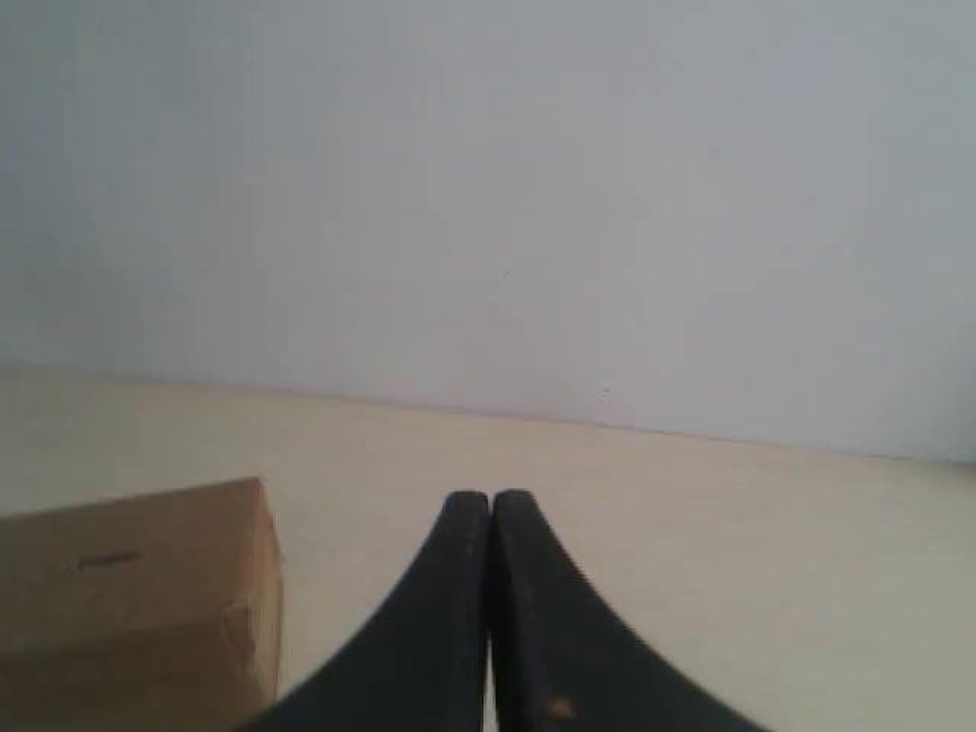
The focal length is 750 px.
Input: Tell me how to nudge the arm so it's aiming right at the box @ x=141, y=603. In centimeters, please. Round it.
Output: left: 18 cm, down: 20 cm
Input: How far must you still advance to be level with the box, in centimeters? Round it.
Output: around 24 cm
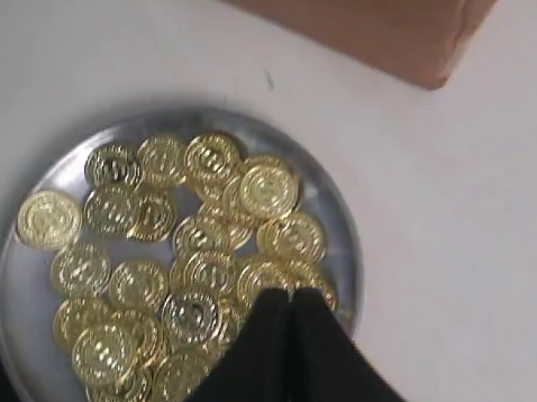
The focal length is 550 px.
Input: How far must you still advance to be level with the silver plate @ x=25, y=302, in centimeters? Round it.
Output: around 16 cm
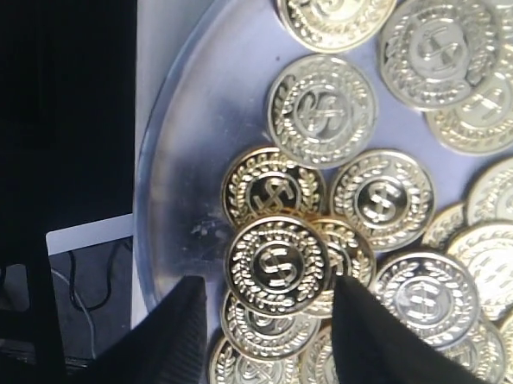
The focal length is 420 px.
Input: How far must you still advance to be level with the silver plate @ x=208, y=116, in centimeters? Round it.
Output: around 3 cm
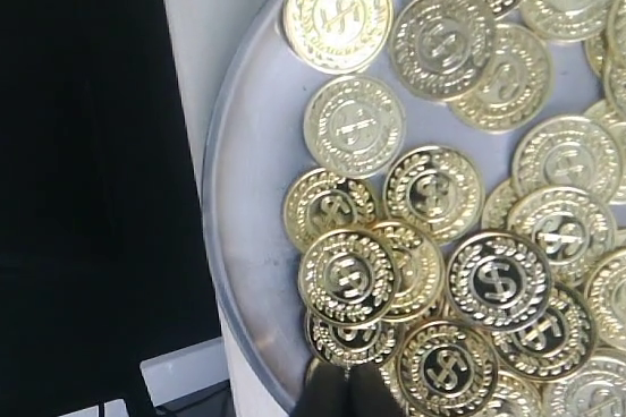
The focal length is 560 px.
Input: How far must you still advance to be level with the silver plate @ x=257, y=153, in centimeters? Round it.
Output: around 9 cm
